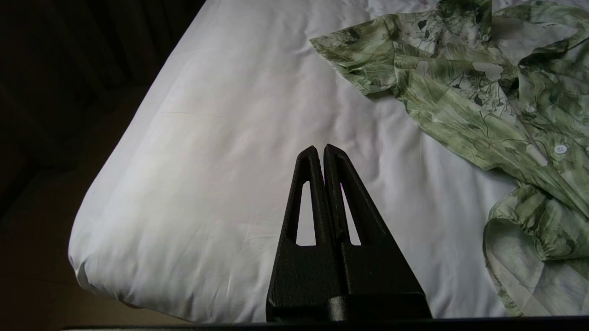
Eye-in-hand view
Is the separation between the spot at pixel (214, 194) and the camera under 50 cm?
yes
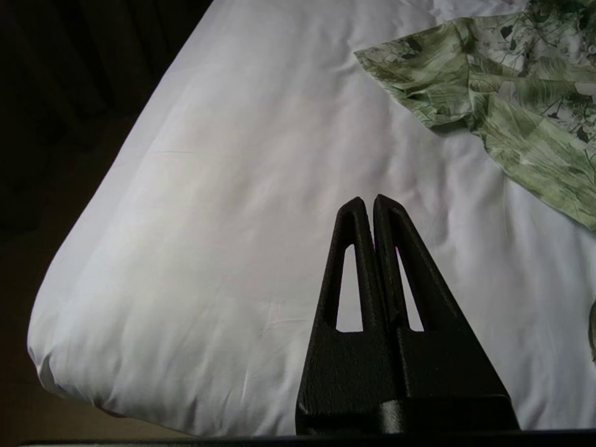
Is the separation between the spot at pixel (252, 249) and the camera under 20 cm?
no
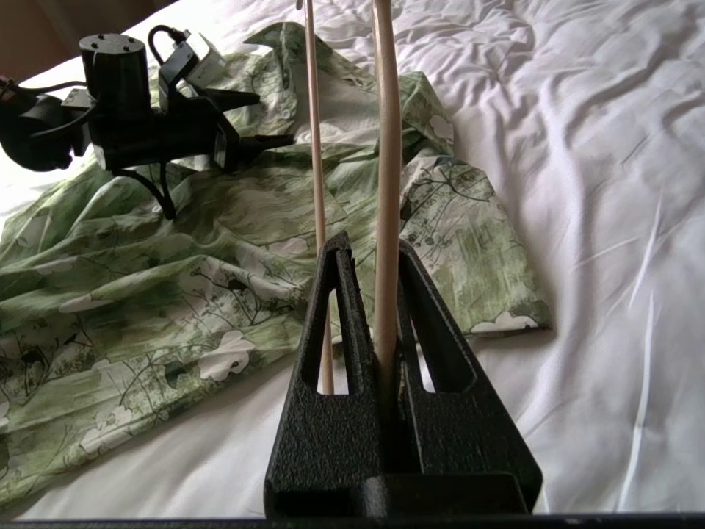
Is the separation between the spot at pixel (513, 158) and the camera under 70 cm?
yes
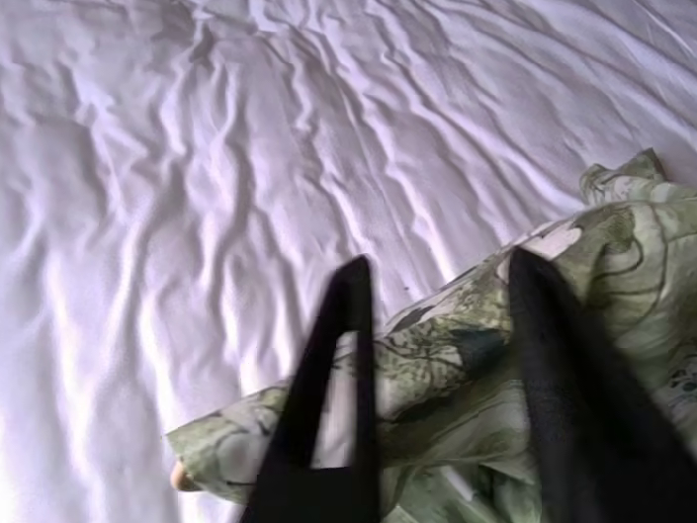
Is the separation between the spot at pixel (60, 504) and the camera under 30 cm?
no
